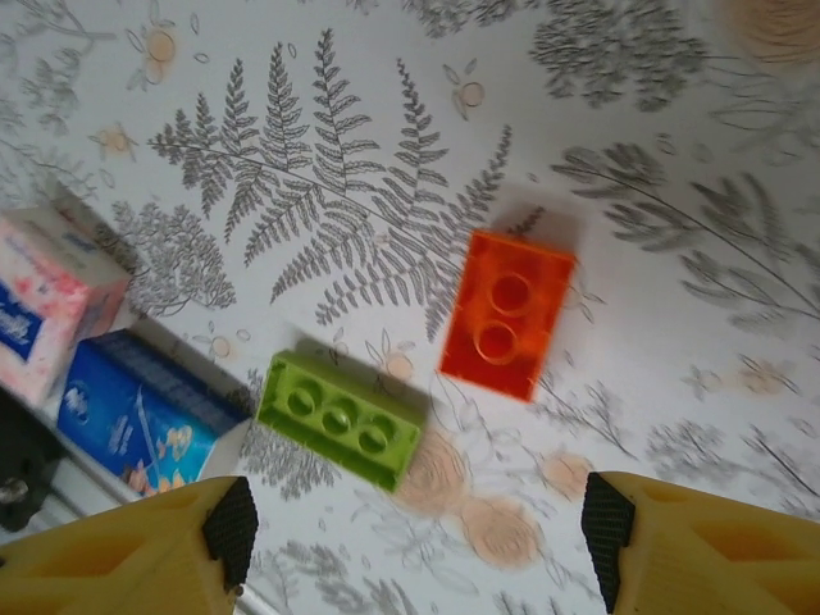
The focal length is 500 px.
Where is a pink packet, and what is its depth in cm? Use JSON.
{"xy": [45, 301], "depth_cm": 20.4}
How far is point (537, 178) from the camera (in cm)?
16.2
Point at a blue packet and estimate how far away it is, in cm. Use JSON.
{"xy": [142, 410], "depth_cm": 20.1}
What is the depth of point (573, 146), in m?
0.157
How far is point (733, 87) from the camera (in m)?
0.141
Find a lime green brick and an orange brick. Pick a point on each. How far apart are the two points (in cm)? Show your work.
Lime green brick: pixel (340, 420), depth ≈ 19.6 cm
Orange brick: pixel (506, 314), depth ≈ 15.2 cm
Gap in the image plane ≈ 7.1 cm
Depth gap = 19.6 - 15.2 = 4.4 cm
Distance = √(gap in the image plane² + depth gap²) = √(7.1² + 4.4²) = 8.4 cm
